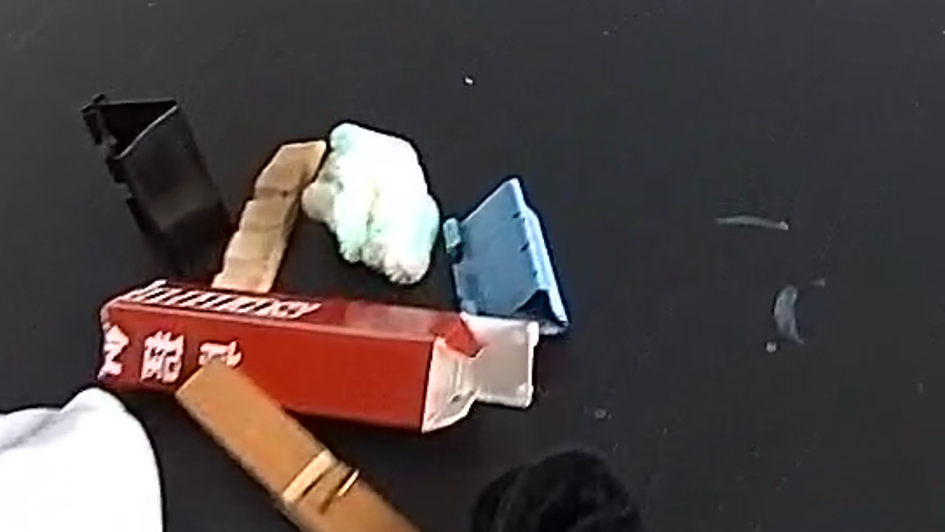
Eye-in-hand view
1. Turn this photo 90° to the right: does the wooden clothespin end up above or below the black clip at pixel <152, 173>?
Below.
2. Suppose a coordinate system puts the wooden clothespin at a lower x than the blue clip at pixel <511, 259>. Toward which image side, left or right, does x increase?
Right.
3. Which side of centre, left or right, is the only one the part of the red carton at pixel <309, 353> is present in?
Left.
4. With image rows numbered from the top starting at zero, is the row number of the wooden clothespin smaller than that of the blue clip at pixel <511, 259>?
No.
5. If the image is covered over from the top downward, is the wooden clothespin hidden before the blue clip at pixel <511, 259>?
No.
